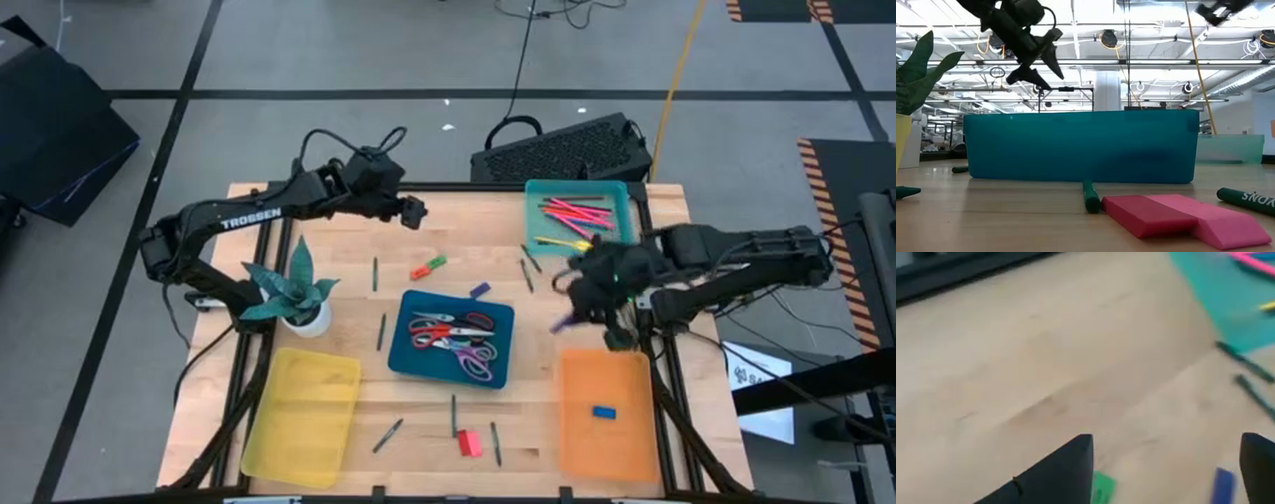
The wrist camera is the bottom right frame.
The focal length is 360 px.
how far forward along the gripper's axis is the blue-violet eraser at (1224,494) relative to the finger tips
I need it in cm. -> around 19.2 centimetres
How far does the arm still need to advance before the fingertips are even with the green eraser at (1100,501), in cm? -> around 14.2 centimetres
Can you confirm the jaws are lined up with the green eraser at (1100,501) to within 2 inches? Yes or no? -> no
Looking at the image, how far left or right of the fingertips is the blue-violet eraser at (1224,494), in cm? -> 7.3 centimetres to the right
